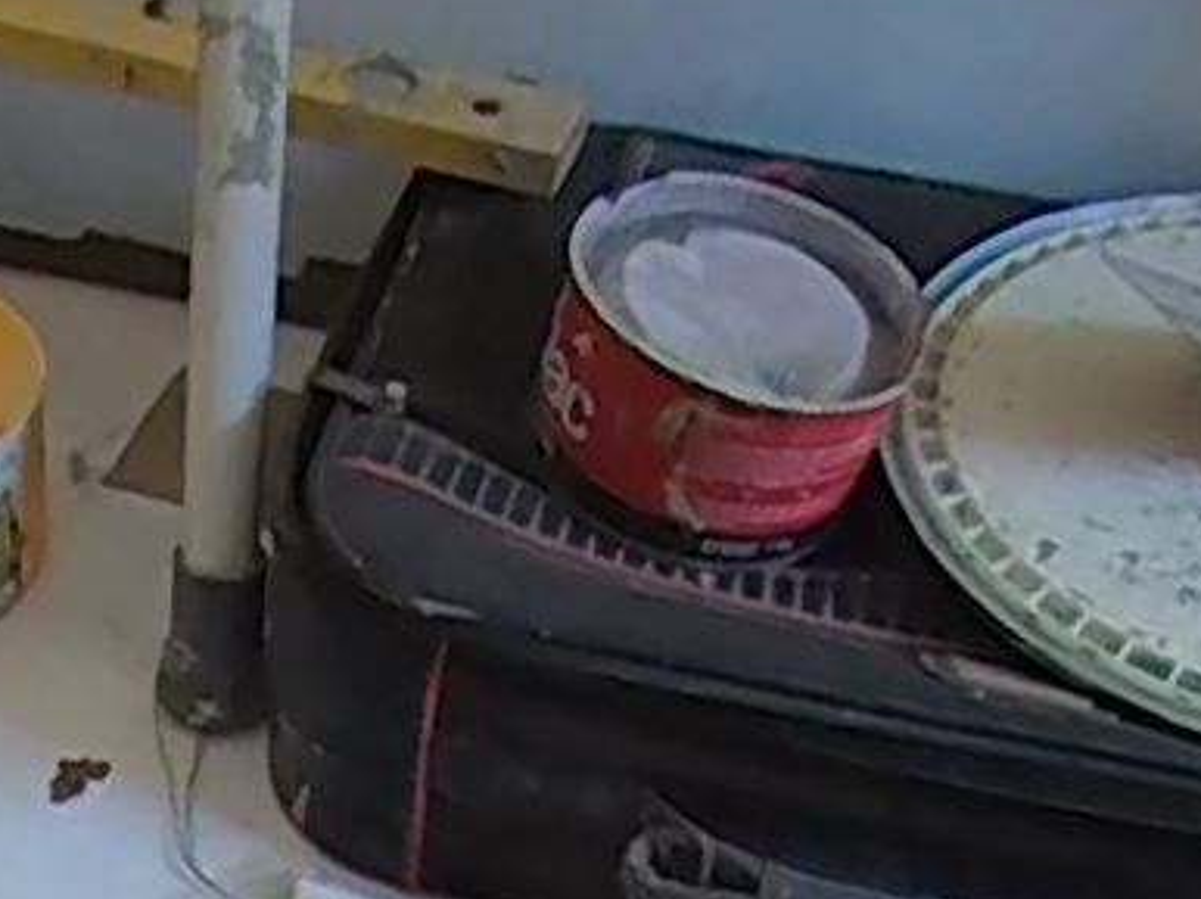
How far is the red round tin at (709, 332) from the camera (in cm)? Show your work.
Opposite edges: (541, 352), (919, 352)
True span ≈ 13.9 cm
Span in the image = 919 - 541 = 378 px
Focal length ≈ 1910 px
Distance from the camera = focal length * true span / span in the image = 1910 * 13.9 / 378 = 70.2 cm
